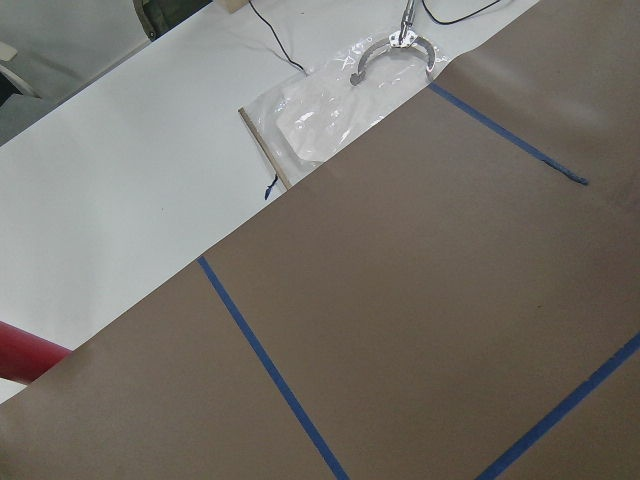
(1) Compute the depth of the spot at pixel (499, 318) in camera coordinates. Give it in cm.
Solution: roughly 47.8 centimetres
(2) Depth reading at the spot at pixel (270, 333)? Give it in cm.
Solution: roughly 53.6 centimetres
(3) Estimate how far from the lens the spot at pixel (19, 459) is. Give it in cm.
Solution: roughly 53.9 centimetres
(4) Now determine: the spot at pixel (559, 86) or the spot at pixel (162, 419), which is farther from the camera?
Solution: the spot at pixel (559, 86)
